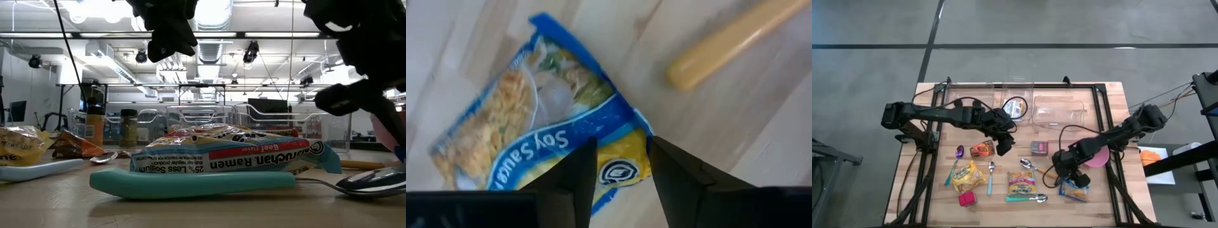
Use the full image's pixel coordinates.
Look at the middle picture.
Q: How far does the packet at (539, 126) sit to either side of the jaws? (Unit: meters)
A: 0.048 meters to the left
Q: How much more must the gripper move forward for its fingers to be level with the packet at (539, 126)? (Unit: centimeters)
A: 0.6 centimeters
